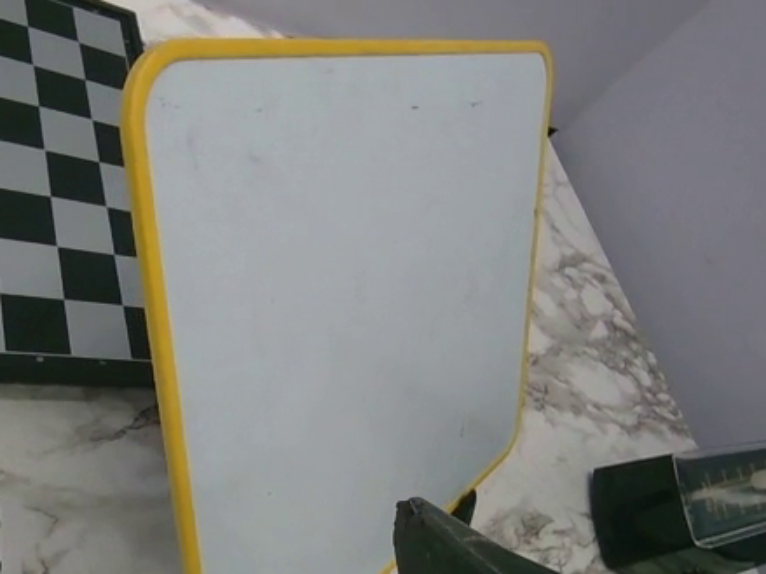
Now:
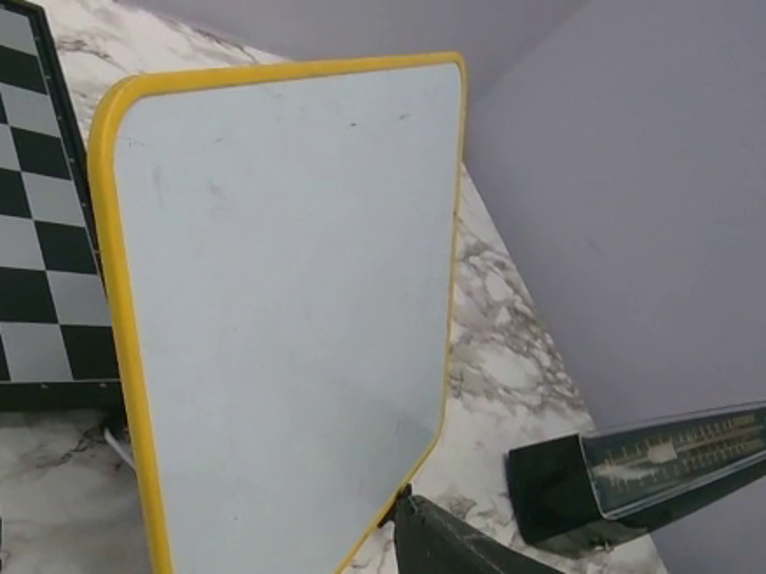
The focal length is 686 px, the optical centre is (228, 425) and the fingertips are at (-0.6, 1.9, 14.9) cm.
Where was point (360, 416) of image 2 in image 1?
[416, 412]
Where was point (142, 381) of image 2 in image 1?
[171, 354]
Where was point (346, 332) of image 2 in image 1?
[402, 320]
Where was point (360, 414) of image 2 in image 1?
[416, 410]
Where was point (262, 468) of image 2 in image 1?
[301, 450]
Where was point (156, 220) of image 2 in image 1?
[189, 184]
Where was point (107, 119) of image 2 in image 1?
[139, 79]
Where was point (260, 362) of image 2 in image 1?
[302, 341]
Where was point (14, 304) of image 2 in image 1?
[81, 284]
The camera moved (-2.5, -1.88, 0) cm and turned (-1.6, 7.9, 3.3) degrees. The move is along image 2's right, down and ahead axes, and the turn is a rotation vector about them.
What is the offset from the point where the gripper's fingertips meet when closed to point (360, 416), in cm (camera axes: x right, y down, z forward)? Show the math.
Same point in image 1: (416, 412)
Lens distortion: small
With the camera's turn undone = (416, 412) rotated by (1.6, -7.9, -3.3) degrees = (316, 386)
Disparity in x = 316 - 360 = -44 px
Pixels from centre = 316 - 228 = 88 px
Depth = (focal length · move right - pixels from centre · move ahead) / disparity = (686 · (-2.5) - 88 · 0) / (-44) = (-1715 - 0) / (-44) = -1715 / (-44) = 39.0 cm
Right of the camera = (x - centre x) · depth / focal length = (360 - 228) · 39.0 / 686 = 7.5 cm
Down from the camera = (y - centre y) · depth / focal length = (416 - 425) · 39.0 / 686 = -0.5 cm
From the fingertips = (right, down, depth) - fingertips = (7.5, -0.5, 39.0) - (-0.6, 1.9, 14.9) = (8.1, -2.4, 24.1) cm
Between the fingers? no
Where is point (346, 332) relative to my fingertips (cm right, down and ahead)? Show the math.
Same point in image 1: (402, 320)
Lens distortion: small
With the camera's turn undone = (402, 320) rotated by (1.6, -7.9, -3.3) degrees = (298, 296)
Disparity in x = 298 - 346 = -48 px
Pixels from centre = 298 - 228 = 70 px
Depth = (focal length · move right - pixels from centre · move ahead) / disparity = (686 · (-2.5) - 70 · 0) / (-48) = (-1715 - 0) / (-48) = -1715 / (-48) = 35.7 cm
Right of the camera = (x - centre x) · depth / focal length = (346 - 228) · 35.7 / 686 = 6.1 cm
Down from the camera = (y - centre y) · depth / focal length = (332 - 425) · 35.7 / 686 = -4.8 cm
From the fingertips = (right, down, depth) - fingertips = (6.1, -4.8, 35.7) - (-0.6, 1.9, 14.9) = (6.7, -6.7, 20.8) cm
Between the fingers? no
